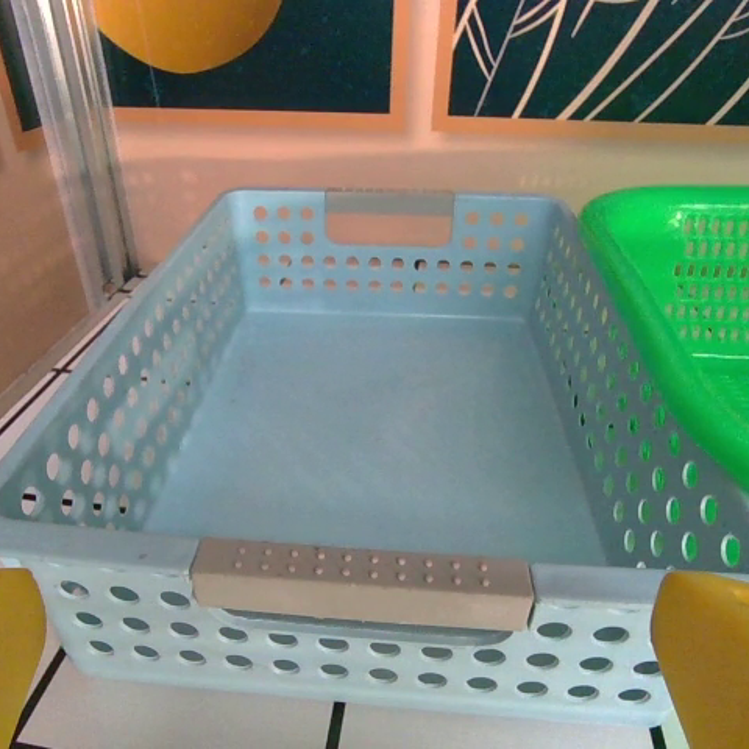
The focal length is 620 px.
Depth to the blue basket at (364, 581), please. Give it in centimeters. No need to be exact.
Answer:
Around 14 cm.
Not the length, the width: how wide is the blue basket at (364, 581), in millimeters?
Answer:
Around 203 mm.
